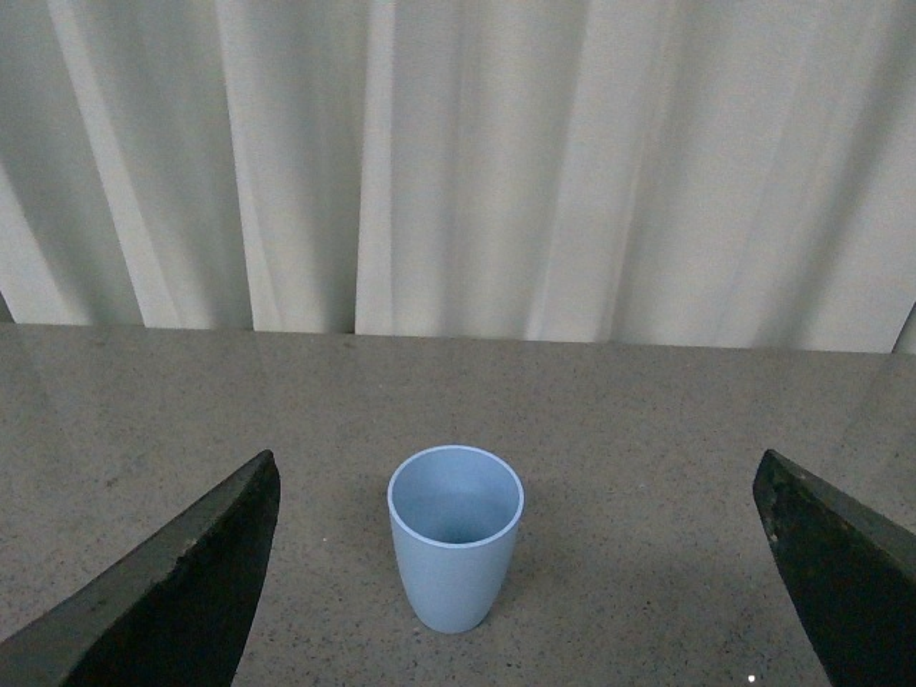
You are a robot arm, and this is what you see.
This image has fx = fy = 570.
Straight-line distance, gripper fingertips to the blue cup? Tell me briefly. Answer: 282 mm.
